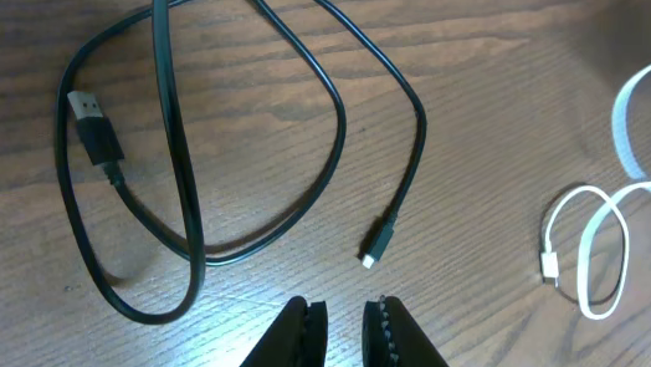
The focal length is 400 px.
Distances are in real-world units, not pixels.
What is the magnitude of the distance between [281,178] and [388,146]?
0.229ft

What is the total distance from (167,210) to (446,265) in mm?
168

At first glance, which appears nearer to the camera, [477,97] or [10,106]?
[10,106]

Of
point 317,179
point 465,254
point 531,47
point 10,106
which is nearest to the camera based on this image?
point 10,106

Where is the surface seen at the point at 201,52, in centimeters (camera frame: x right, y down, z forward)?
(-6.3, -6.7, 20.8)

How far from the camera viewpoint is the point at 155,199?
0.646ft

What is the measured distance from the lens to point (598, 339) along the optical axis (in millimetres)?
302

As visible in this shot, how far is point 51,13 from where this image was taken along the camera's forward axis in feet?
0.61

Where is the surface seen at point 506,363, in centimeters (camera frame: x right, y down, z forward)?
(12.3, 12.2, 26.8)

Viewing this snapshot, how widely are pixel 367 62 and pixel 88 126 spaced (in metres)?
0.15

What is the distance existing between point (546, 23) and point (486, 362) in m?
0.26

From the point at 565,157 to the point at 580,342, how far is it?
14.1 centimetres

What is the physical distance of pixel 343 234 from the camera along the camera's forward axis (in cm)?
23.1

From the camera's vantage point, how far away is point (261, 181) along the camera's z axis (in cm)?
21.6

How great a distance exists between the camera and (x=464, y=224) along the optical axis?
263mm

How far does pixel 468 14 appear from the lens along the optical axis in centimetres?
27.5

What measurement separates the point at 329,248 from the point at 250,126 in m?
0.08

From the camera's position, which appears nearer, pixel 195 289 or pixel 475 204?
pixel 195 289

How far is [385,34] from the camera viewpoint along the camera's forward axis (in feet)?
0.82

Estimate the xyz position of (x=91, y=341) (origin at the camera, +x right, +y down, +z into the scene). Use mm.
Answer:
(-104, 70, 184)

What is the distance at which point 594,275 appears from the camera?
0.31 metres

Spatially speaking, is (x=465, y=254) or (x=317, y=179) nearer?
(x=317, y=179)

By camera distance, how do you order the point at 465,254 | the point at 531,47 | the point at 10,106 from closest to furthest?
the point at 10,106, the point at 465,254, the point at 531,47
